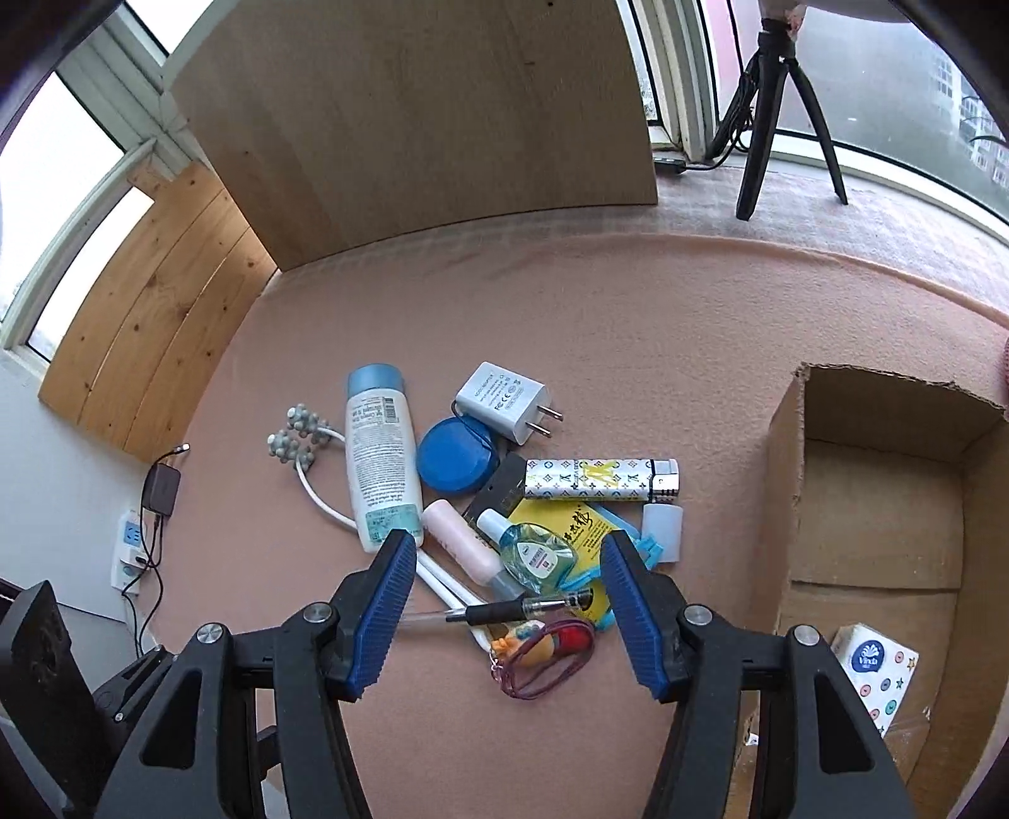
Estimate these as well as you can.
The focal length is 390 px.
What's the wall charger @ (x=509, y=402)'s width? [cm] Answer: 3.7
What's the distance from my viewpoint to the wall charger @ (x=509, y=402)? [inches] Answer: 8.8
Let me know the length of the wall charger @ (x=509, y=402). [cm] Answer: 5.2
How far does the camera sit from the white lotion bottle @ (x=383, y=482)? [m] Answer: 0.226
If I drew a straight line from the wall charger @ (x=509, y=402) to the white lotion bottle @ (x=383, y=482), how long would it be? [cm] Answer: 8.9
